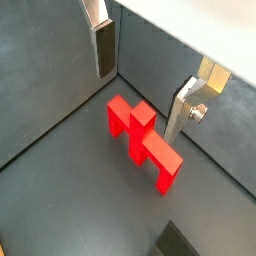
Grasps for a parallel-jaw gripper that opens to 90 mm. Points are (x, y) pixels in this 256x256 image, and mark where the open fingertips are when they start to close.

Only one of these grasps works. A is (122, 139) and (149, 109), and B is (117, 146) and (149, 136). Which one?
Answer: A

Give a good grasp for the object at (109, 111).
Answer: [[126, 135], [157, 129]]

